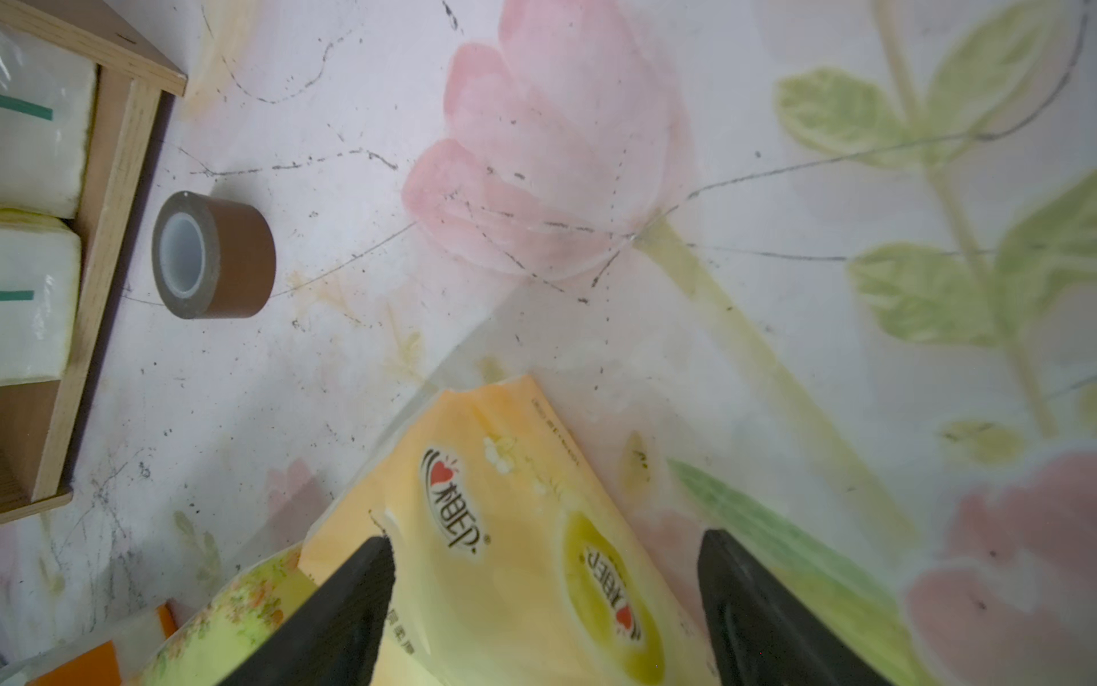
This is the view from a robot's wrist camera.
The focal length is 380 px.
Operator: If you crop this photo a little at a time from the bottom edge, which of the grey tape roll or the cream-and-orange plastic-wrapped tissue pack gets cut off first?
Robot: The cream-and-orange plastic-wrapped tissue pack.
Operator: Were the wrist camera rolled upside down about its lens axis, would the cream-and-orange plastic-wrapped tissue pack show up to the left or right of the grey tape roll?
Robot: Left.
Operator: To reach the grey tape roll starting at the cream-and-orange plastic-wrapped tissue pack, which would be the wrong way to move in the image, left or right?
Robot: Right.
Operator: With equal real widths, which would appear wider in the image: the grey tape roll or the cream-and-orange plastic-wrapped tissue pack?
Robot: The cream-and-orange plastic-wrapped tissue pack.
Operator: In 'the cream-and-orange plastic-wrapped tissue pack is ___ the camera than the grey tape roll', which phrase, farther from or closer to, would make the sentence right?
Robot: Closer to.
